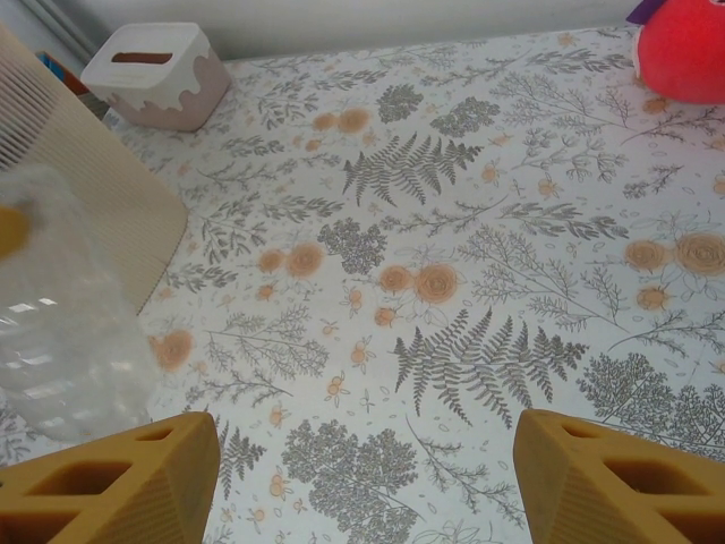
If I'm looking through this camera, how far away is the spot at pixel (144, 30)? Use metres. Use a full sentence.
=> Relative to the camera, the spot at pixel (144, 30) sits at a depth of 0.657 m.
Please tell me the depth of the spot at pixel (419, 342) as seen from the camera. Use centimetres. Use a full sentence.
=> The z-distance from the camera to the spot at pixel (419, 342) is 39.9 cm.
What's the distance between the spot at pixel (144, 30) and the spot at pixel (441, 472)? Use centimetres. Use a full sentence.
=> The actual distance between the spot at pixel (144, 30) and the spot at pixel (441, 472) is close to 71.4 cm.
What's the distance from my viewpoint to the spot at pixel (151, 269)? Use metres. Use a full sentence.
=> Seen from the camera, the spot at pixel (151, 269) lies at a depth of 0.523 m.
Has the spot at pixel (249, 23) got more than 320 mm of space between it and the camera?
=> yes
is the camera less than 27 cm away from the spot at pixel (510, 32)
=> no
